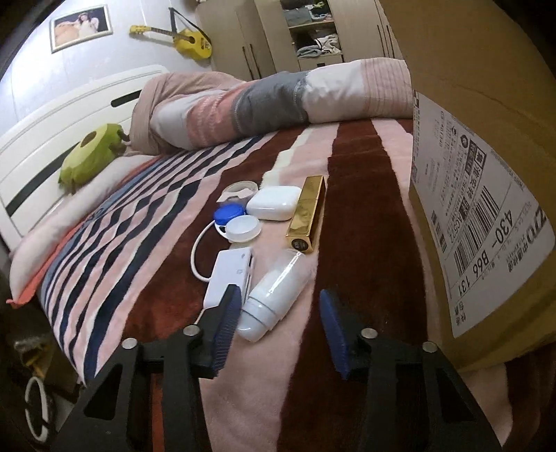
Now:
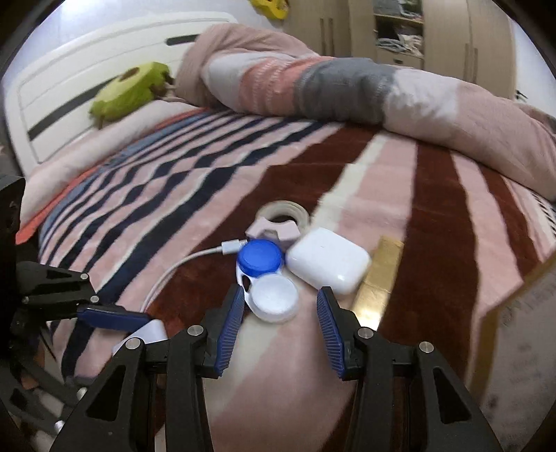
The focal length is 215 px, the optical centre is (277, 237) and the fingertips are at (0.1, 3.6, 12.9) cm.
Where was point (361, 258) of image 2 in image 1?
[296, 191]
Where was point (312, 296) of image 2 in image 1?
[270, 223]
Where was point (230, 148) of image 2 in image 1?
[192, 174]
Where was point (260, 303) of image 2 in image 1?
[234, 231]
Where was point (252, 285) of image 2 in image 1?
[227, 225]
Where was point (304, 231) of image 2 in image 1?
[256, 191]
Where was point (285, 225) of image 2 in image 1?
[242, 190]
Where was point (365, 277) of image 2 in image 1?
[300, 198]
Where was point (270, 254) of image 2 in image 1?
[235, 209]
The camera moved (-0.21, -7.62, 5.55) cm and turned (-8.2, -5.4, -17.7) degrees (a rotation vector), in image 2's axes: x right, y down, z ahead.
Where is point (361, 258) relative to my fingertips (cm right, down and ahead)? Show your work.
Same point in image 1: (296, 191)
Lens distortion: small
Corrected for the turn = (296, 191) rotated by (8.2, 5.4, 17.7) degrees = (336, 169)
Parallax in y = 169 - 258 = -89 px
Pixels from centre = 169 - 237 = -68 px
Depth = (focal length * move down - pixels from centre * move ahead) / parallax = (215 * (-7.62) - (-68) * 5.55) / (-89) = (-1638.3 - (-377.4)) / (-89) = -1260.9 / (-89) = 14.2 cm
Right of the camera ~ 5.9 cm
Down from the camera ~ 1.5 cm
From the fingertips = (right, down, depth) - fingertips = (5.9, 1.5, 14.2) - (0.1, 3.6, 12.9) = (5.8, -2.1, 1.3) cm
Would the fingertips close on that exact spot? no
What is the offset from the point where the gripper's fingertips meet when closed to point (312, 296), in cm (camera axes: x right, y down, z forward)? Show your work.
Same point in image 1: (270, 223)
Lens distortion: small
Corrected for the turn = (270, 223) rotated by (8.2, 5.4, 17.7) degrees = (300, 194)
Parallax in y = 194 - 296 = -102 px
Pixels from centre = 194 - 237 = -43 px
Depth = (focal length * move down - pixels from centre * move ahead) / parallax = (215 * (-7.62) - (-43) * 5.55) / (-102) = (-1638.3 - (-238.65)) / (-102) = -1399.65 / (-102) = 13.7 cm
Right of the camera ~ 2.3 cm
Down from the camera ~ 3.9 cm
From the fingertips = (right, down, depth) - fingertips = (2.3, 3.9, 13.7) - (0.1, 3.6, 12.9) = (2.2, 0.3, 0.8) cm
Would the fingertips close on that exact spot? maybe
